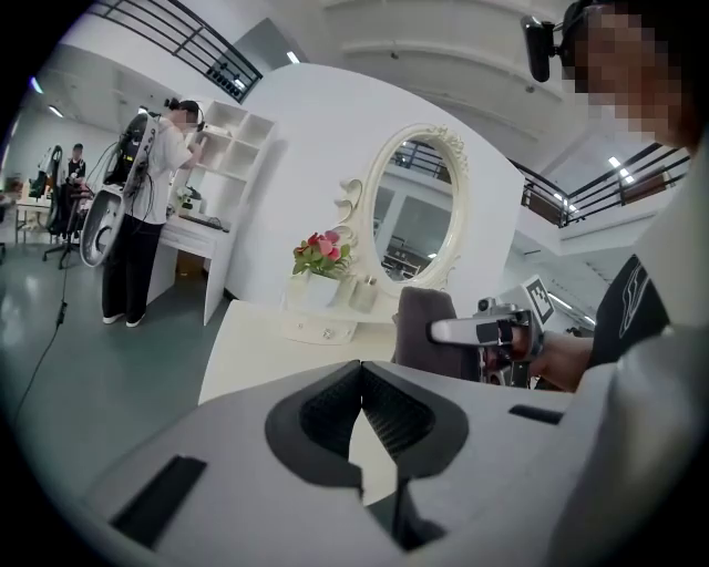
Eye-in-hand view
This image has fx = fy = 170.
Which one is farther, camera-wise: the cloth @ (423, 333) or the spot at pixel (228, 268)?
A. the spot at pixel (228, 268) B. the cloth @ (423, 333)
A
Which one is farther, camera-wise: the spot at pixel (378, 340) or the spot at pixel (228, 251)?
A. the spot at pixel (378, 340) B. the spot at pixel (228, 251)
B
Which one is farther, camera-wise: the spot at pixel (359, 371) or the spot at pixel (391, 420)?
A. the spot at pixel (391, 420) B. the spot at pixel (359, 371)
B
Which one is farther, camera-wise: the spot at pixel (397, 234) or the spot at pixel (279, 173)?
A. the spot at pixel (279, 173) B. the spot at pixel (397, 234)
B
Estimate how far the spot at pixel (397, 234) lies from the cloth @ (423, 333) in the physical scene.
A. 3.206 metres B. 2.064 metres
A
